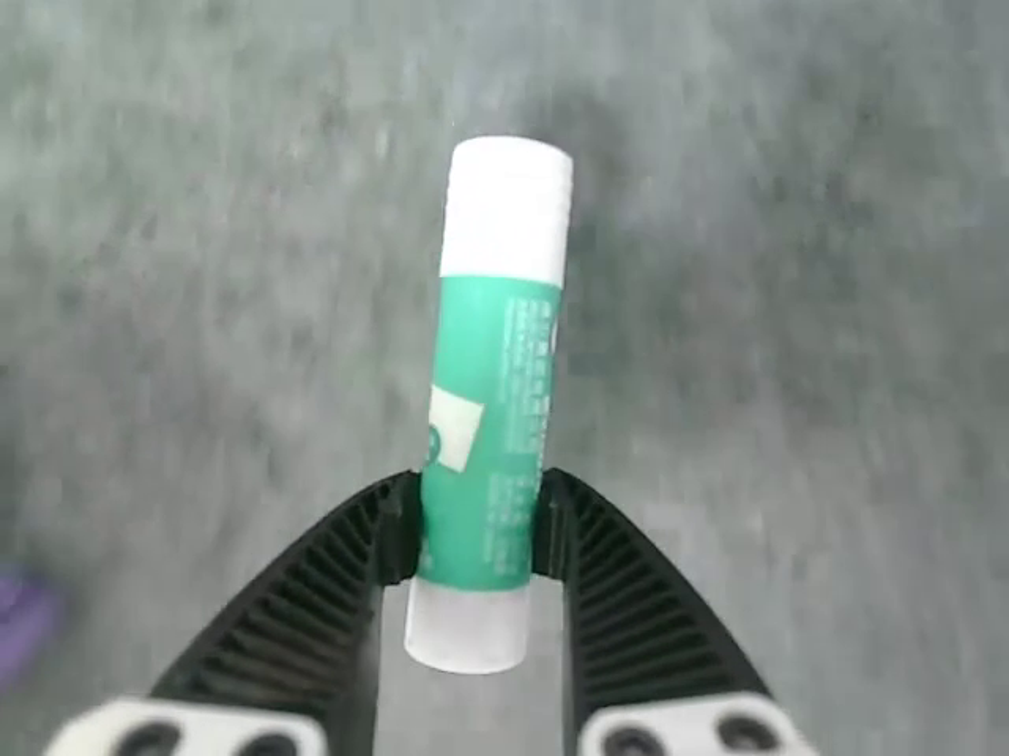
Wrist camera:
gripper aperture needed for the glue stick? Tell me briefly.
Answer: The physical width of the glue stick comes out to 2.0 cm.
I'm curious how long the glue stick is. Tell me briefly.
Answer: The physical length of the glue stick comes to roughly 9.0 cm.
